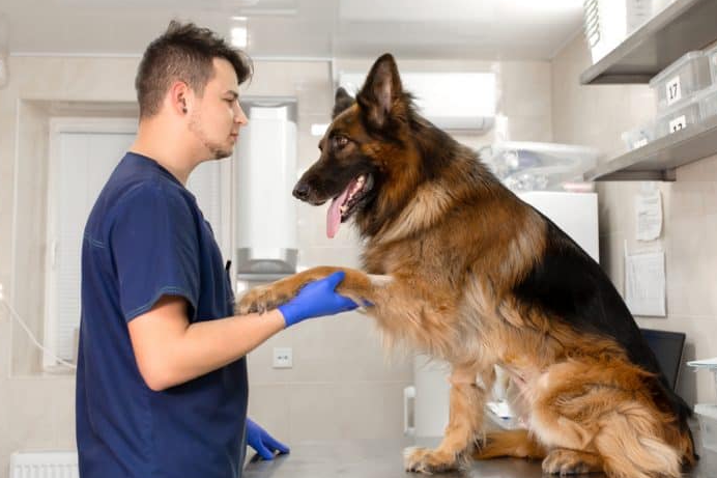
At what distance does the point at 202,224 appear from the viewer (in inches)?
61.4

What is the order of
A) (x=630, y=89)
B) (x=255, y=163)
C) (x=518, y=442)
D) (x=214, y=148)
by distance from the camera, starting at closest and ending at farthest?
(x=214, y=148), (x=518, y=442), (x=630, y=89), (x=255, y=163)

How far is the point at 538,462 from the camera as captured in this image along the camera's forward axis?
6.40 ft

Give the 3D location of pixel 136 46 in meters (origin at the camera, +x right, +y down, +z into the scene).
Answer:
(-1.28, -1.11, 4.12)

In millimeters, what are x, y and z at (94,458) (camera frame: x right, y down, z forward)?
(-539, 449, 1472)

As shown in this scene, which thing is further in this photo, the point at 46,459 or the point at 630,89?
the point at 46,459

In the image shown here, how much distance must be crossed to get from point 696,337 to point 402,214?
1.42 meters

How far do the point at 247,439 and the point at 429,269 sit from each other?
2.57ft

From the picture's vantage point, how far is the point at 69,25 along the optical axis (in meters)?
3.77

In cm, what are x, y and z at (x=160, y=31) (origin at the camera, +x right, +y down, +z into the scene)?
(-108, -113, 387)

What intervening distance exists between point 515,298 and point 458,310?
15 cm

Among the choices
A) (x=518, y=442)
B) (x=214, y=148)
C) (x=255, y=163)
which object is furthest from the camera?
(x=255, y=163)

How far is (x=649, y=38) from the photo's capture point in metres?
2.20

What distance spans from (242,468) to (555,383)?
2.75 feet

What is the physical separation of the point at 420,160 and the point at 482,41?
7.68 ft

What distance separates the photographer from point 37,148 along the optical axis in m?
4.47

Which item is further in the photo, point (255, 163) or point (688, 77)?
point (255, 163)

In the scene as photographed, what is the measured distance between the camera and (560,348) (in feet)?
5.85

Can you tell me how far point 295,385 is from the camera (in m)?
4.17

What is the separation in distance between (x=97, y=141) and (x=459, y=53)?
2.35 metres

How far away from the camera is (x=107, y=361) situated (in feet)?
4.82

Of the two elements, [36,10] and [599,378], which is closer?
[599,378]

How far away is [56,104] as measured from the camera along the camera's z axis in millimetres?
4384
